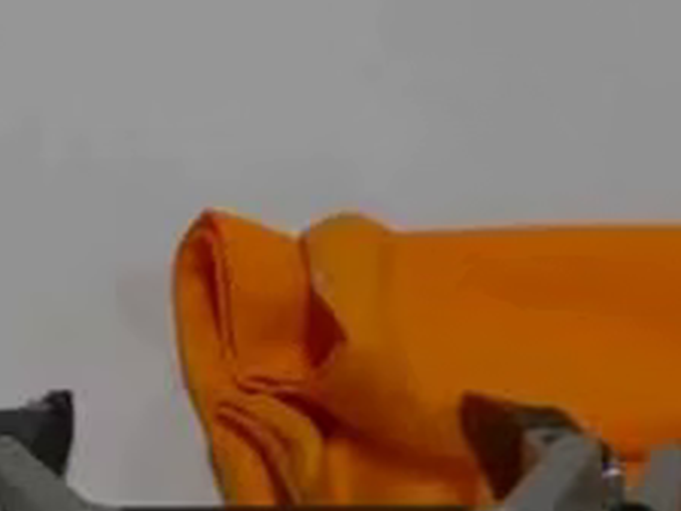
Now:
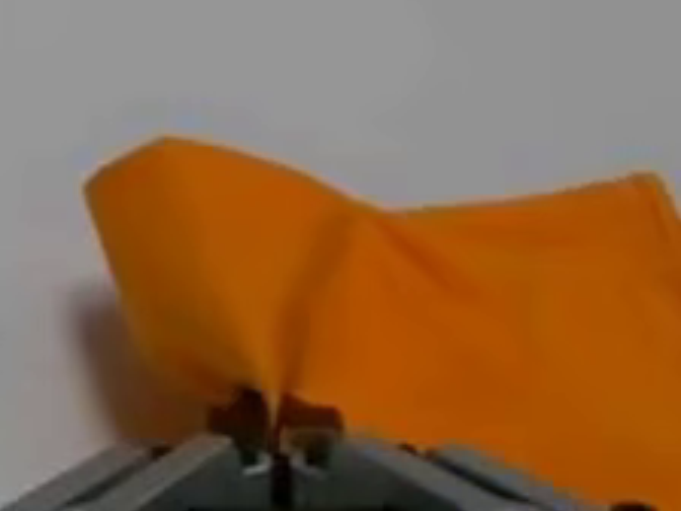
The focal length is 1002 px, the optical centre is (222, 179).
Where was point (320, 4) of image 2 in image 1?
out of view
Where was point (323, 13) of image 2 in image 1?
out of view
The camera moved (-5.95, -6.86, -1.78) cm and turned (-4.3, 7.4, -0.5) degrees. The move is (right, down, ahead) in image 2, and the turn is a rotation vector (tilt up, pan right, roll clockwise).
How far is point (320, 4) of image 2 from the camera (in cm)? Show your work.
In image 1: out of view, so can't triangulate
Estimated depth ~ 43.1 cm
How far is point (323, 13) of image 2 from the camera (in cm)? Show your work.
In image 1: out of view, so can't triangulate
Estimated depth ~ 42.6 cm
